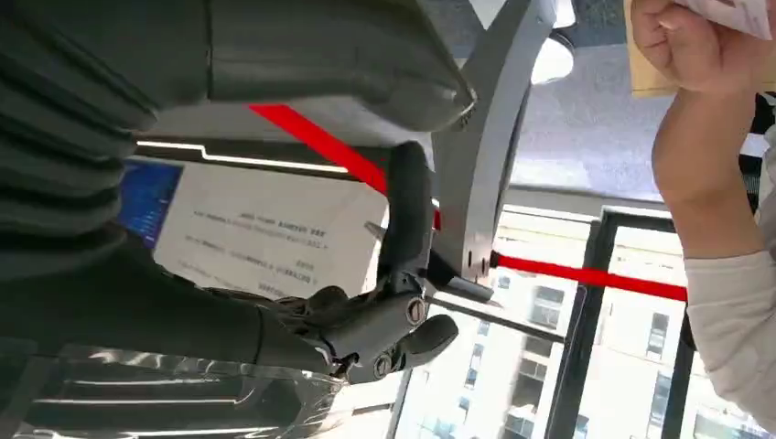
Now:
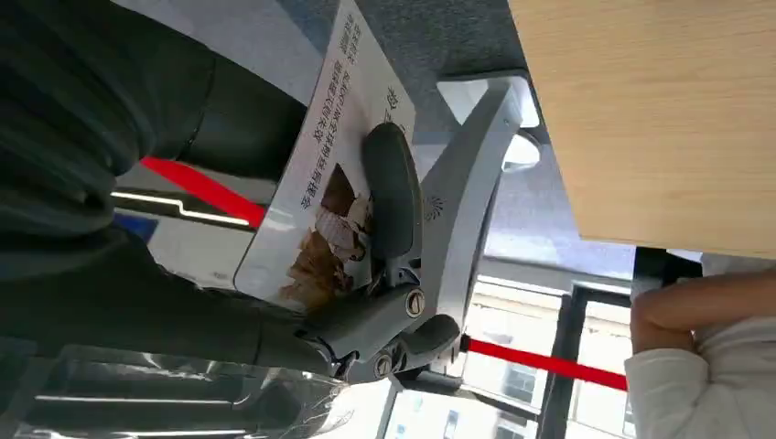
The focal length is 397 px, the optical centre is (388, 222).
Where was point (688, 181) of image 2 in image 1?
out of view
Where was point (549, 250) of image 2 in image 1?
[579, 173]
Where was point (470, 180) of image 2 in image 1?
[499, 85]
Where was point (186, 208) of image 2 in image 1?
[209, 152]
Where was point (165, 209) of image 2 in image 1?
[188, 155]
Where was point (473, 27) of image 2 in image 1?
out of view
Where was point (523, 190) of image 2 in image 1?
[554, 107]
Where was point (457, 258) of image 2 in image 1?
[486, 168]
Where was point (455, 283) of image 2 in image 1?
[484, 194]
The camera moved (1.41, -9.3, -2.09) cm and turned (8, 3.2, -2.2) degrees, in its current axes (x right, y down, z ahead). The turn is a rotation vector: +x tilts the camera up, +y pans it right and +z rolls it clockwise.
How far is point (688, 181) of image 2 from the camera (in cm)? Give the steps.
Same point in image 1: out of view, so can't triangulate
Depth ~ 32.8 cm
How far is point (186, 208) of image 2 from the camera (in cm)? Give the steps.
Same point in image 1: (209, 152)
Lens distortion: small
With the camera's turn undone = (209, 152) rotated by (-8, -3.2, 2.2) degrees = (187, 200)
Shift in y = 200 - 208 = -8 px, too small to triangulate
Depth ~ 418.2 cm
